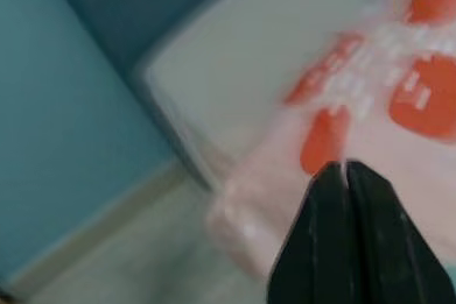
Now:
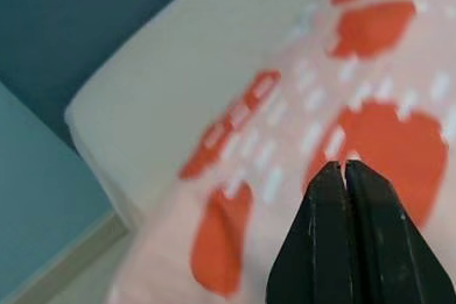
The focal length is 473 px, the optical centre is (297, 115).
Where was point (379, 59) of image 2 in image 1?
[443, 28]
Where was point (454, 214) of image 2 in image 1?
out of view
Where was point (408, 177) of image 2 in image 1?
out of view
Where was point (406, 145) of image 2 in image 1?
out of view
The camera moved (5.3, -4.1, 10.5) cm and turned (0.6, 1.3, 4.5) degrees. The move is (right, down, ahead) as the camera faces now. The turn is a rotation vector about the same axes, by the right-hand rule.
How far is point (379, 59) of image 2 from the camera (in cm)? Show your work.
Same point in image 1: (443, 28)
Lens distortion: small
Without the rotation = (443, 28) rotated by (-0.6, -1.3, -4.5) degrees = (424, 23)
Disparity in x = 424 - 379 = 45 px
Pixels from centre = 424 - 297 = 127 px
Depth = (focal length * move right - pixels from centre * move ahead) / disparity = (473 * 5.3 - 127 * 10.5) / 45 = (2506.9 - 1333.5) / 45 = 1173.4 / 45 = 26.1 cm
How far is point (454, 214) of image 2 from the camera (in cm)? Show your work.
Same point in image 1: out of view, so can't triangulate
Depth: about 19.4 cm
